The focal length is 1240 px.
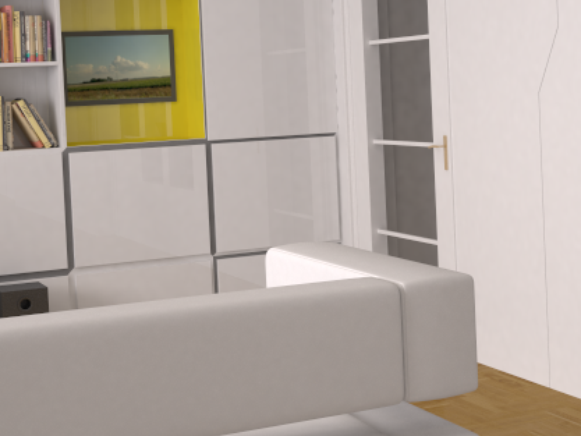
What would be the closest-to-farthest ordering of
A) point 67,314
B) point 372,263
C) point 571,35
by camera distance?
1. point 67,314
2. point 372,263
3. point 571,35

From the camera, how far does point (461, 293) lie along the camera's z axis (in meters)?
2.68

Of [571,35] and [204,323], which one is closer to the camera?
[204,323]

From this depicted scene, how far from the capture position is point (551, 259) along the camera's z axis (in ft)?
16.3

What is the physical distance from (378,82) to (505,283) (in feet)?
5.05

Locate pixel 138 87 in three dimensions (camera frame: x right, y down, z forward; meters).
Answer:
(-0.80, -0.70, 6.57)

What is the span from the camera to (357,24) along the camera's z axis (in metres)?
6.37

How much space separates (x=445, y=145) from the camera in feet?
18.5

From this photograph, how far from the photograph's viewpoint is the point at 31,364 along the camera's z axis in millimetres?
2328

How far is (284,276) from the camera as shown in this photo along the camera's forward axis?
10.6 feet

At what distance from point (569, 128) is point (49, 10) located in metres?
2.81

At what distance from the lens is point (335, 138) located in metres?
6.72

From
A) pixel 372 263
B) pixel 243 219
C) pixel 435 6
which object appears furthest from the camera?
pixel 243 219

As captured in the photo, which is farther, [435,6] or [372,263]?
[435,6]

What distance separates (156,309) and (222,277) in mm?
4098

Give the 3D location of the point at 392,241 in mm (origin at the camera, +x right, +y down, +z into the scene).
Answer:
(549, 126, 6656)

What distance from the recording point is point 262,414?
2.52m

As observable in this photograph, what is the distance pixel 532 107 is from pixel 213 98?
202 centimetres

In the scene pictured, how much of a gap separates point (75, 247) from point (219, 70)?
3.81 ft

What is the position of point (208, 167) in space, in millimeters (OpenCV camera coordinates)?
(-426, -264, 6473)

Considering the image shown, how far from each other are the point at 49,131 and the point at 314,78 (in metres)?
1.43

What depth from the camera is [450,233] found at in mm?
5667

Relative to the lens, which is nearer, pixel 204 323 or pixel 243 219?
pixel 204 323
